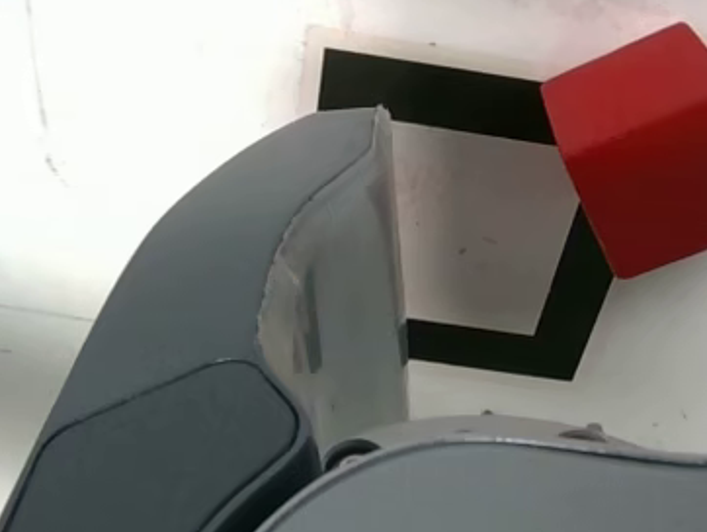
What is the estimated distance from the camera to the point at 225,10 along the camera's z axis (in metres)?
0.194

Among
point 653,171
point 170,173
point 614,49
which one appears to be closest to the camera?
point 653,171

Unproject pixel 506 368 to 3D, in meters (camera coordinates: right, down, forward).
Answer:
(0.053, 0.034, 0.264)

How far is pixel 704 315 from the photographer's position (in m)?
0.243

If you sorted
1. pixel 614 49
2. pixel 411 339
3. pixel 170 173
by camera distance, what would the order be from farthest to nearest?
pixel 411 339
pixel 170 173
pixel 614 49

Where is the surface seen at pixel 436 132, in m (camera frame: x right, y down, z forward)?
(0.023, -0.038, 0.211)

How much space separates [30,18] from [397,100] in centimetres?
10.1

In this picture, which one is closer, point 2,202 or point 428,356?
point 2,202

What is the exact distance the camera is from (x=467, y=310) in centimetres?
24.9

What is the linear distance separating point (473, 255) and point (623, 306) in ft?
0.173

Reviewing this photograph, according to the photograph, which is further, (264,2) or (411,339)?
(411,339)

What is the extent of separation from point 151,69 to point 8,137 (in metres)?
0.051

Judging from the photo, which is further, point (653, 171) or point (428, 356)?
point (428, 356)

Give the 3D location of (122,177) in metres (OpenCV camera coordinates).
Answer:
(-0.069, -0.027, 0.228)

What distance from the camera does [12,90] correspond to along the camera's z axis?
0.701 ft

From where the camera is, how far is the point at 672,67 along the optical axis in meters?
0.173

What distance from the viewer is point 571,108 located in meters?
0.181

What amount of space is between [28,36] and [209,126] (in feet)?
0.176

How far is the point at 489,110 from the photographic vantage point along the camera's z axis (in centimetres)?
20.6

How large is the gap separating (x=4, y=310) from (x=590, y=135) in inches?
7.94

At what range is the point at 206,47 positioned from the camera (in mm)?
201

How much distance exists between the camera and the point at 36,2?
197mm
